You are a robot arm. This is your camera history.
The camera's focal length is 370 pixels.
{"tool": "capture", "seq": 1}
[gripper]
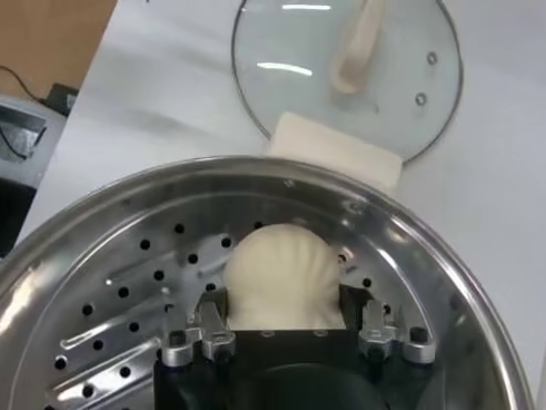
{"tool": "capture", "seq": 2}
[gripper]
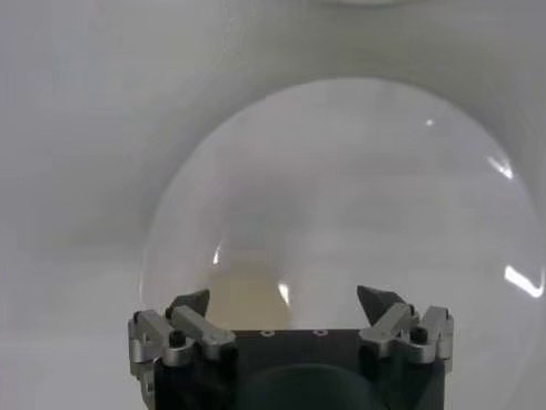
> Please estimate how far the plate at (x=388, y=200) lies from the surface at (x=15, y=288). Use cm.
29.8
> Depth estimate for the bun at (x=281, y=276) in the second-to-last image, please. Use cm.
21.8
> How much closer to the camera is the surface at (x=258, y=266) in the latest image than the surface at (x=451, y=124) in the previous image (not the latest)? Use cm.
15.3
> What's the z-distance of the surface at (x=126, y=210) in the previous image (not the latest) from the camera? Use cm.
23.3
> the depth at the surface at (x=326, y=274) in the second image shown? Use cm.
29.4
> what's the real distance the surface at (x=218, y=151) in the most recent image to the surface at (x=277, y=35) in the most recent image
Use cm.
10.3
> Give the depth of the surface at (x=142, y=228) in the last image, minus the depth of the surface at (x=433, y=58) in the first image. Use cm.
-15.7
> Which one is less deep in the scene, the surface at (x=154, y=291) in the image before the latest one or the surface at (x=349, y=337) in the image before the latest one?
surface at (x=349, y=337) in the image before the latest one
